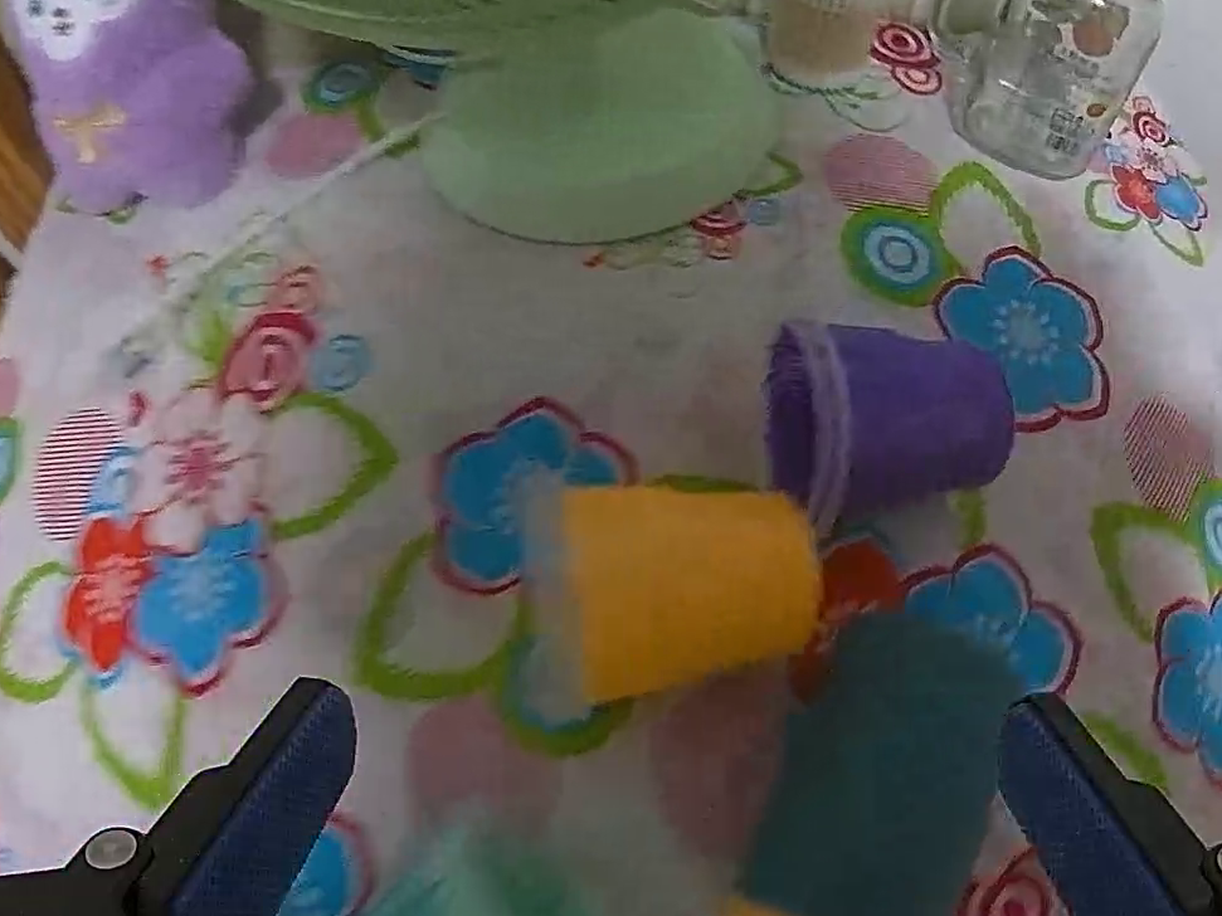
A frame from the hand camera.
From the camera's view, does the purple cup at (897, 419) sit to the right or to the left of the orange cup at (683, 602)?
Right

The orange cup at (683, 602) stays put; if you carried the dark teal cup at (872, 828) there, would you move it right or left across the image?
Left

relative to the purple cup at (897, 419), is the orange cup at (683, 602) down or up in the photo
Down

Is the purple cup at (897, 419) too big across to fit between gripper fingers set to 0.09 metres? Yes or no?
No

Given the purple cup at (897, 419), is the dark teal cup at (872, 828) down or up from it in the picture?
Down

